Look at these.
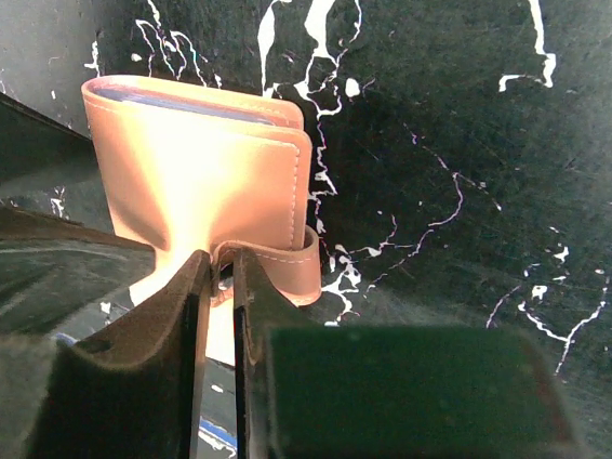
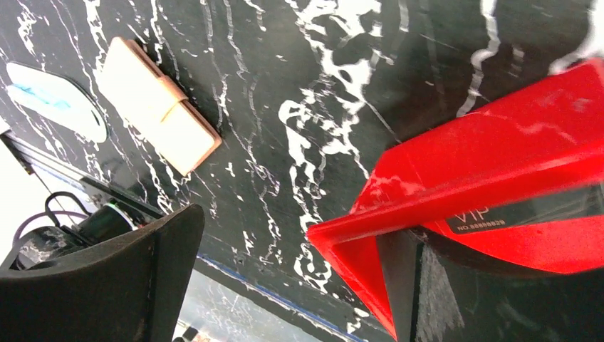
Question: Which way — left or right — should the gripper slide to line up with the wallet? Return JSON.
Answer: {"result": "left"}

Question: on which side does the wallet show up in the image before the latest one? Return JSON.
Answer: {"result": "left"}

